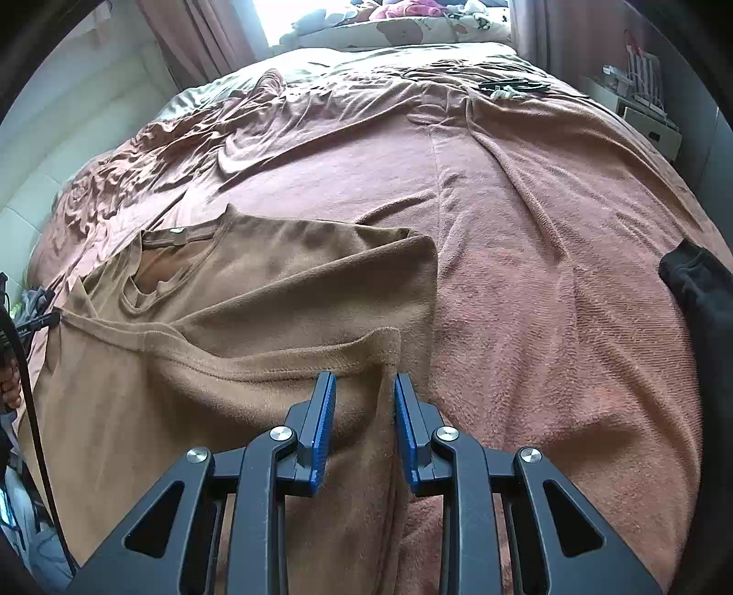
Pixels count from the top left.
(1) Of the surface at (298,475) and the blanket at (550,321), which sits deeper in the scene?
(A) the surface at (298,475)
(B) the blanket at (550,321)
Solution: (B)
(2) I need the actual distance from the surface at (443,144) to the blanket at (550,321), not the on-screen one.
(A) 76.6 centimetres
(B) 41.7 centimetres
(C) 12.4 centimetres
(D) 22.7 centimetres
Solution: (D)
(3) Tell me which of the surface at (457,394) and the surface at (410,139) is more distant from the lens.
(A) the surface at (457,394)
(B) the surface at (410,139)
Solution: (B)
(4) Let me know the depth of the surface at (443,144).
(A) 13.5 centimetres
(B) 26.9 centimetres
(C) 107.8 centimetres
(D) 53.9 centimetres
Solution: (B)
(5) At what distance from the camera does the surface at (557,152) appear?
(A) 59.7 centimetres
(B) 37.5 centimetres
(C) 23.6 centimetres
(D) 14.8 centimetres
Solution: (C)
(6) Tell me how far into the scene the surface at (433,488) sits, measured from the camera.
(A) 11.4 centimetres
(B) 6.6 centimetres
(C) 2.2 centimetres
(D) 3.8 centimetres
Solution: (B)
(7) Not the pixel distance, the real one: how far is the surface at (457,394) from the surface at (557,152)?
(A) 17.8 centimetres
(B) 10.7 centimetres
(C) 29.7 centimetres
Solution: (C)
